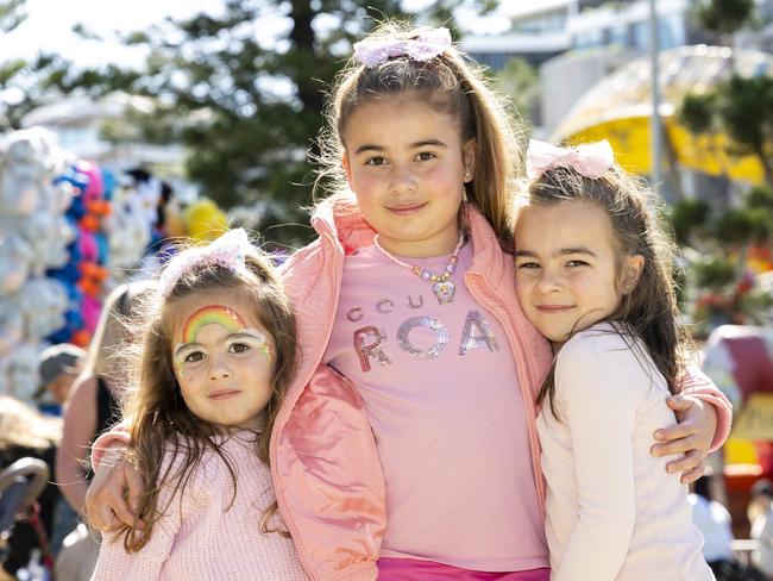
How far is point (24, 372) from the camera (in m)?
7.539
